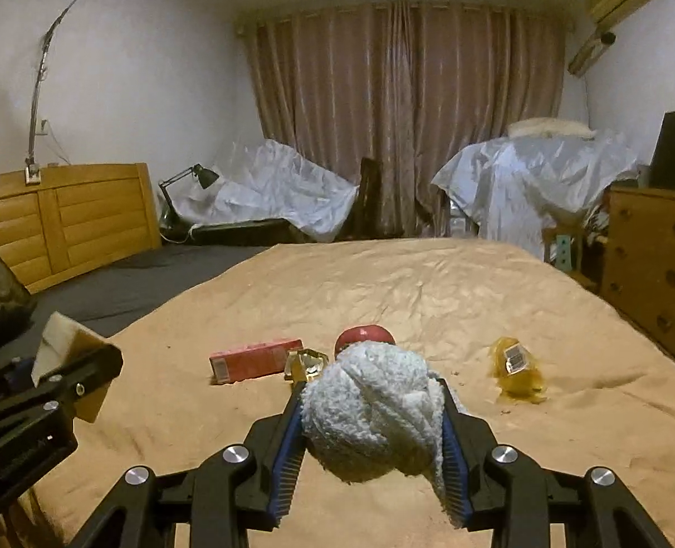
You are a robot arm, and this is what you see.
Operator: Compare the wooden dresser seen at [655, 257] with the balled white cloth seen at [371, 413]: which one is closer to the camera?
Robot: balled white cloth
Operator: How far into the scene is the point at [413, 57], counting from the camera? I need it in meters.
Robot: 2.28
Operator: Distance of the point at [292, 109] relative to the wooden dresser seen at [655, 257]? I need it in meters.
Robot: 2.68
